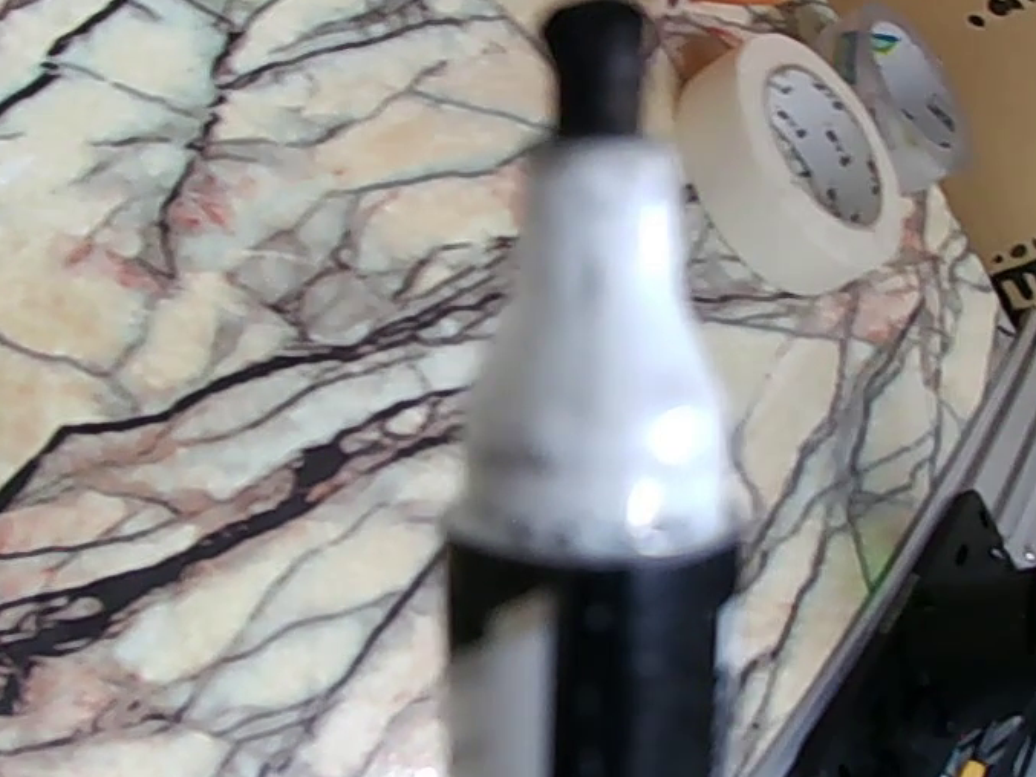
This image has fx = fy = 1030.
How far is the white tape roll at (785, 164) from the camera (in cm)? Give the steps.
Physical size ≈ 10.8 cm
Edge pixels: (726, 55), (853, 278)
Size in the image = √((853 − 726)² + (278 − 55)²) = 257 px
Distance = focal length × physical size / size in the image = 1030 × 10.8 / 257 = 43.3 cm
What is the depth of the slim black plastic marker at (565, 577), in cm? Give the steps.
Physical size ≈ 1.3 cm
Edge pixels: (449, 577), (735, 577)
Size in the image = 735 − 449 = 286 px
Distance = focal length × physical size / size in the image = 1030 × 1.3 / 286 = 4.7 cm
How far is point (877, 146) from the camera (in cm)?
46.7
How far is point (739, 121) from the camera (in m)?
0.400
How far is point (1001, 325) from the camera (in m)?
0.590
